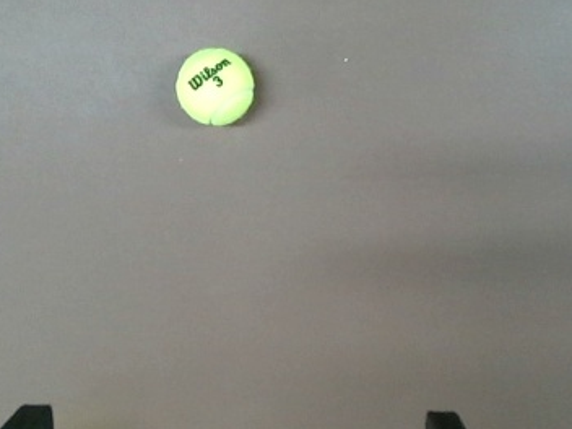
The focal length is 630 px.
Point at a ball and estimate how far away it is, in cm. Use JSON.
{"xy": [215, 80], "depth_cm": 53.5}
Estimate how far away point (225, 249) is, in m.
0.62
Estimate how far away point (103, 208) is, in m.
0.62
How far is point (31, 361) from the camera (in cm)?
64.6
